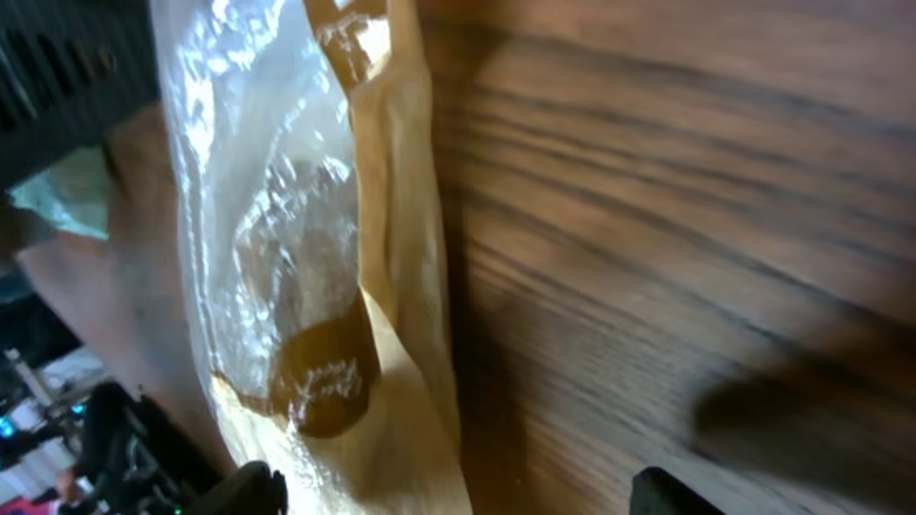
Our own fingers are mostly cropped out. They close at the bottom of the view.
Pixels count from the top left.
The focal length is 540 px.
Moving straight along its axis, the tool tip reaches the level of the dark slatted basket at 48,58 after 2.4 in.
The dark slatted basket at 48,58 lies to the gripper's left.
